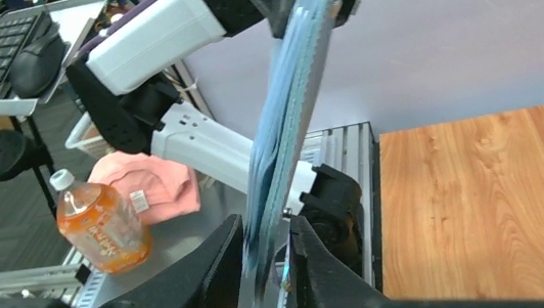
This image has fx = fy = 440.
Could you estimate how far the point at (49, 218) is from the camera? 2.502 m
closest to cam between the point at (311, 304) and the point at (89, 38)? the point at (311, 304)
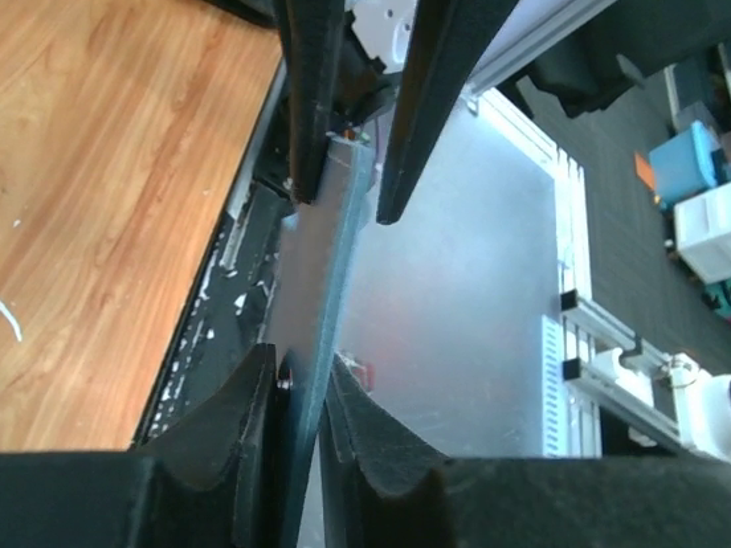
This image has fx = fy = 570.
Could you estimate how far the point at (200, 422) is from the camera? 0.090 m
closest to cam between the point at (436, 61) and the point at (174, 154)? the point at (436, 61)
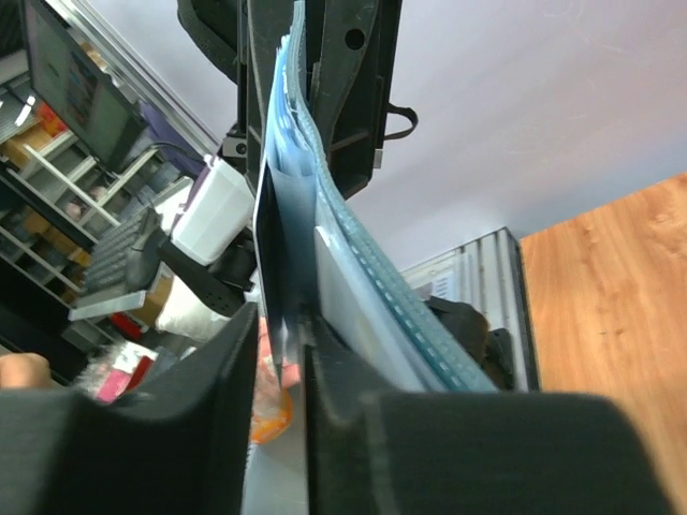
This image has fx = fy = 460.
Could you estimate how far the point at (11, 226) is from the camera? 4.007 m
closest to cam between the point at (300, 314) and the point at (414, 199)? the point at (300, 314)
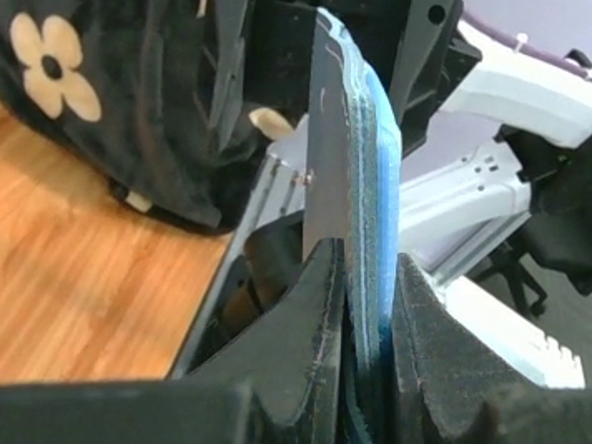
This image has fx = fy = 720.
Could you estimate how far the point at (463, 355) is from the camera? 0.088 m
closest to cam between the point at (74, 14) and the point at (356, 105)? the point at (356, 105)
